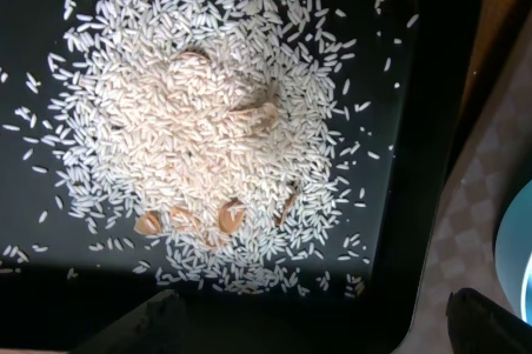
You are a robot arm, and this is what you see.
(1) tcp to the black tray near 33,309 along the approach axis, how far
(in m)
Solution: 0.062 m in the pointing direction.
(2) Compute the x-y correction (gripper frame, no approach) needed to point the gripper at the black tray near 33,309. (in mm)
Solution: Move 133 mm to the left and 65 mm down.
